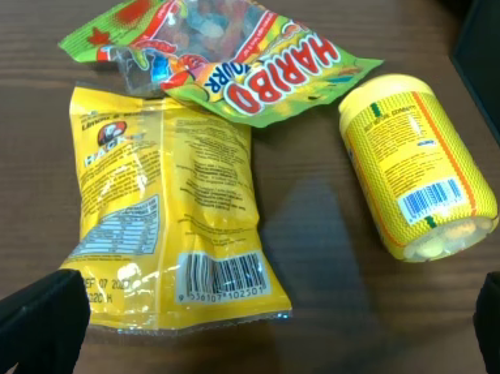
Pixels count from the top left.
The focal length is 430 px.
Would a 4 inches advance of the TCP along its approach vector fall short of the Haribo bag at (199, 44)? yes
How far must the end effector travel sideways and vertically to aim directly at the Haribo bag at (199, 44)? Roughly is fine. 2 inches to the left, 0 inches up
